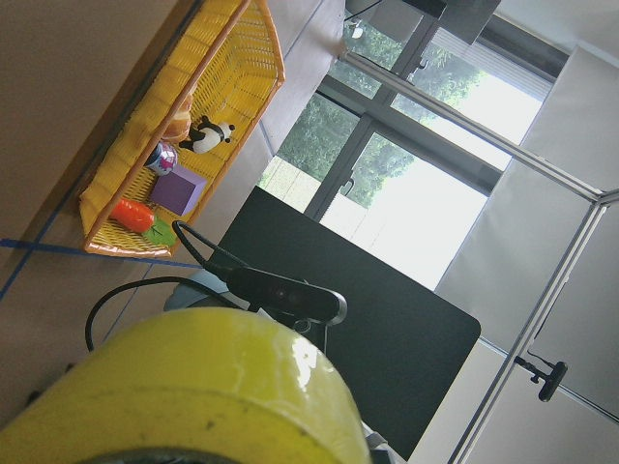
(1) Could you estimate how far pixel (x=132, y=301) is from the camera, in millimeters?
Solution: It's 963 millimeters away.
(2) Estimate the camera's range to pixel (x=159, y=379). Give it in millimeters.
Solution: Looks like 109 millimeters.
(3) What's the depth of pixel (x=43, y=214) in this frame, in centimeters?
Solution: About 54.3 centimeters from the camera.
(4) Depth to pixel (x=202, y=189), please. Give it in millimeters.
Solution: About 798 millimeters.
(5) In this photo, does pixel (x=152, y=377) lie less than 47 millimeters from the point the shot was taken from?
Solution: no
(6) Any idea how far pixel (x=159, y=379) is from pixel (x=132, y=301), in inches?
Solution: roughly 36.5 inches
